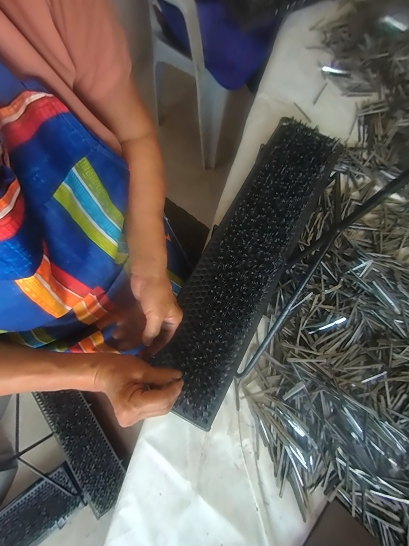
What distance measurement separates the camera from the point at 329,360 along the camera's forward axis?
42.3 cm

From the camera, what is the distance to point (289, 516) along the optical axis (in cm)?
38.8

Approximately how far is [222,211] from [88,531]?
116.9 centimetres

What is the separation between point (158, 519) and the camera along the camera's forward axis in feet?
1.26

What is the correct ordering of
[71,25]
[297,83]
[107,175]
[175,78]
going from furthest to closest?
[175,78] → [297,83] → [107,175] → [71,25]

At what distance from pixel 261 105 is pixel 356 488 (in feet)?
2.67

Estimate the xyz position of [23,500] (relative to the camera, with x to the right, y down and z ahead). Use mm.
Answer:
(-585, 735, 775)

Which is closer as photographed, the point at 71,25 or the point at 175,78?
the point at 71,25

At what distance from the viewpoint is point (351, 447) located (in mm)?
388

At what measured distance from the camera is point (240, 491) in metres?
0.40

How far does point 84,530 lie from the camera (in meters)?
0.83

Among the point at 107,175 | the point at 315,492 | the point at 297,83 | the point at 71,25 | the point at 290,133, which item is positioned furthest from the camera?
the point at 297,83

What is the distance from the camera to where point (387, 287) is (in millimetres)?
466

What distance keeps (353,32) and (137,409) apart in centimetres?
102.2

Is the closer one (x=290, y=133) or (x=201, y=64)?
(x=290, y=133)

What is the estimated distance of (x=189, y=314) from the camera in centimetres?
40.1

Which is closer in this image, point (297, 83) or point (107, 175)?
point (107, 175)

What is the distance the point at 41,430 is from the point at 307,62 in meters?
1.49

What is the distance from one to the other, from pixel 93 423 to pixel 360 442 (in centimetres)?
82.0

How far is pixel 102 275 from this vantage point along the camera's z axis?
0.33 metres

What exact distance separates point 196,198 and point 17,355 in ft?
3.48

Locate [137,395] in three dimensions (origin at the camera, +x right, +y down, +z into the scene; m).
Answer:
(-0.080, 0.146, 0.285)

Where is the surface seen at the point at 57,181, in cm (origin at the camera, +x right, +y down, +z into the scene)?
(-13.5, -8.4, 22.0)
